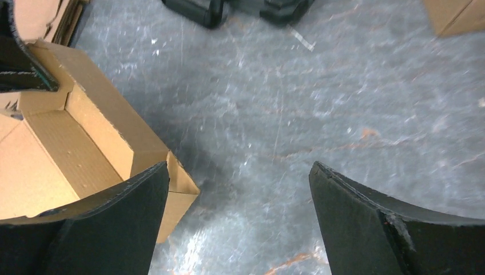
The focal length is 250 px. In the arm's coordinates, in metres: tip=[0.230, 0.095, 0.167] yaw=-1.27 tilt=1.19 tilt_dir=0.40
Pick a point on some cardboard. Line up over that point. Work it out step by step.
Cardboard: at (81, 143)
Spot straight below the gripper: (270, 189)
Offset right in the picture ~ -0.221 m
Offset up in the picture ~ 0.053 m
Picture right, in the arm's axes = (cos(yaw), sin(yaw)) = (cos(-1.27), sin(-1.27)) = (0.296, -0.955)
Picture up, in the arm's axes = (-sin(yaw), cos(yaw)) = (0.955, 0.296)
Move = offset right * picture right + offset up * picture up = -0.221 * (0.296, -0.955) + 0.053 * (0.955, 0.296) = (-0.015, 0.227) m
New position = tip + move = (0.230, 0.095) + (-0.015, 0.227) = (0.215, 0.322) m
Length of the move = sqrt((-0.015)**2 + 0.227**2) = 0.227 m
Lined up before the move (within 0.02 m)? 0.227 >= 0.02, so no
